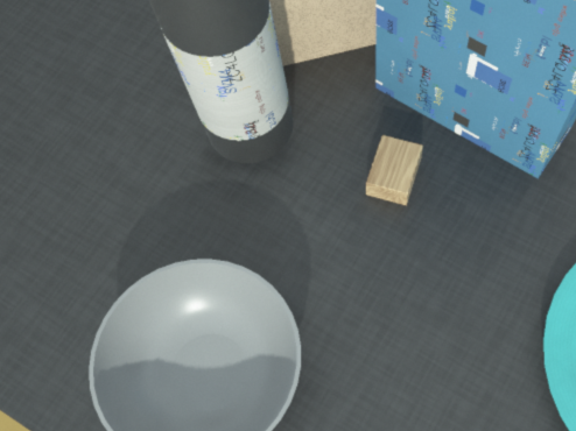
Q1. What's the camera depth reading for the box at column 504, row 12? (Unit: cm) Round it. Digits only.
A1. 45

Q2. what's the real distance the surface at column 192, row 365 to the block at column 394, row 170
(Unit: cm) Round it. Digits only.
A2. 22

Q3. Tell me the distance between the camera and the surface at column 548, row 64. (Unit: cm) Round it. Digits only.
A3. 46

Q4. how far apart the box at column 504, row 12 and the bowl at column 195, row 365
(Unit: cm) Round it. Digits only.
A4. 34

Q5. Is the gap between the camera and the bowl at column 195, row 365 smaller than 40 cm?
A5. No.

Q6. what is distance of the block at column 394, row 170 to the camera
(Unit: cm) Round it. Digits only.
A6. 57

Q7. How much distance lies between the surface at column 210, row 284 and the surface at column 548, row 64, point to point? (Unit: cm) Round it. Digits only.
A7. 29

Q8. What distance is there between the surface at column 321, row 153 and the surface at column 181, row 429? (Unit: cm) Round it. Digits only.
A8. 25

